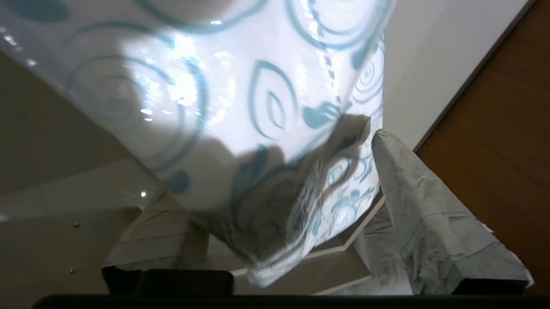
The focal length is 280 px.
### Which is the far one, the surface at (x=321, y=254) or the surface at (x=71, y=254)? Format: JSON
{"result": "surface at (x=321, y=254)"}

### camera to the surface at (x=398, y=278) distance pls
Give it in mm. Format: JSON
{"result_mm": 970}

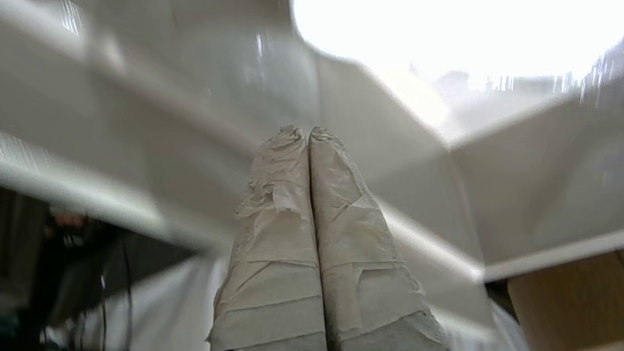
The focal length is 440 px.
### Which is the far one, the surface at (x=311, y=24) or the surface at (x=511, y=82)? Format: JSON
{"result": "surface at (x=511, y=82)"}

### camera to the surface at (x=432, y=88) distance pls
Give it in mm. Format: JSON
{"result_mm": 439}

